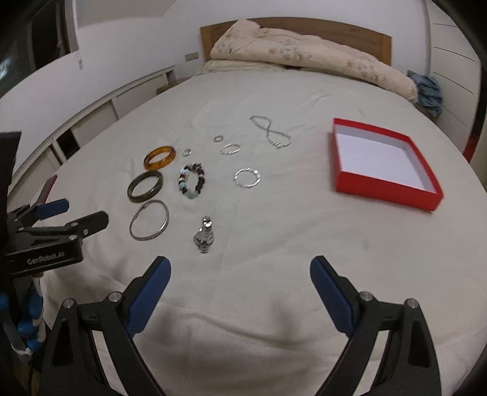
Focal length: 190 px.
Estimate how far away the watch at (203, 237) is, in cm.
23.9
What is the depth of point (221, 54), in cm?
112.6
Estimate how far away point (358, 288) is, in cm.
15.5
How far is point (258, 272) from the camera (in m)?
0.186
